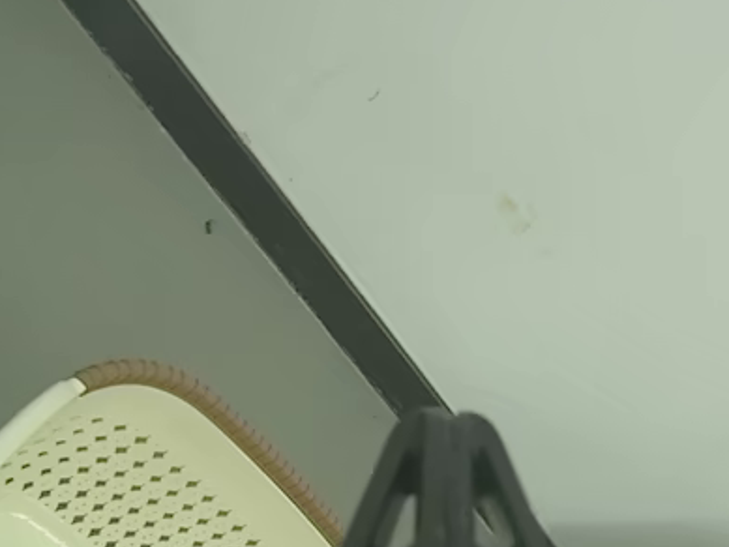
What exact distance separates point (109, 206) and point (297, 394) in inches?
8.06

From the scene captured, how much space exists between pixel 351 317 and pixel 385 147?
160mm

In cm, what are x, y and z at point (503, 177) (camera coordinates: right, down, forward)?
(10.5, -7.1, 69.0)

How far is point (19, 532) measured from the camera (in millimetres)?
522

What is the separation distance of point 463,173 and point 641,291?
0.539 feet

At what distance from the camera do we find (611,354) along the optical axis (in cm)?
73.3

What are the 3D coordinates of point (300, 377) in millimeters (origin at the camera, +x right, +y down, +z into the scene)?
(-51, 88, 764)

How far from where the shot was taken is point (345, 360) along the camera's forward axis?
2.681 feet

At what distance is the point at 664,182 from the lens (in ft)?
2.133

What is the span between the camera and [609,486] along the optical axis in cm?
80.2

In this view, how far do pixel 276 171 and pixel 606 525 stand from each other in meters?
0.440

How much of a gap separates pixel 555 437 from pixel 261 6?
0.427m

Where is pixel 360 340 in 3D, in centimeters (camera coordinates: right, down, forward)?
(-0.1, 5.9, 80.6)

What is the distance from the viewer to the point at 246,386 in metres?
0.712

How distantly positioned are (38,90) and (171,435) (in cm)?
31.5

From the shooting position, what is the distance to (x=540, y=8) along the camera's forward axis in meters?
0.622

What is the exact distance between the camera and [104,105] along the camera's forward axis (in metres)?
0.726

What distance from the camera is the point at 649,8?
599 millimetres
